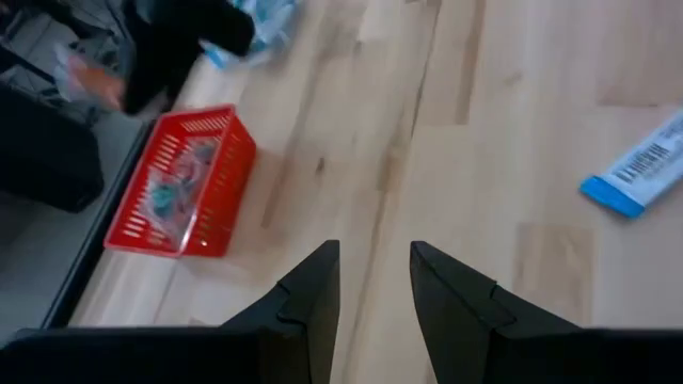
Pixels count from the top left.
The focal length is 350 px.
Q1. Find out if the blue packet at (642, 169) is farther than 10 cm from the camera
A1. yes

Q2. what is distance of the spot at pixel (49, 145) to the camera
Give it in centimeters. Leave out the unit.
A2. 197.4

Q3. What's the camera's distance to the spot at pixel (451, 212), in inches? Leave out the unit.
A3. 10.1

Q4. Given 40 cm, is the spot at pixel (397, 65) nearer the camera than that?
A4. yes

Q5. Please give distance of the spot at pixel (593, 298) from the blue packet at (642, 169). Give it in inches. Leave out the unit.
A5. 3.3

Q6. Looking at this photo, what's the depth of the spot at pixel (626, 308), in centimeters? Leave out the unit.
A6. 19.1

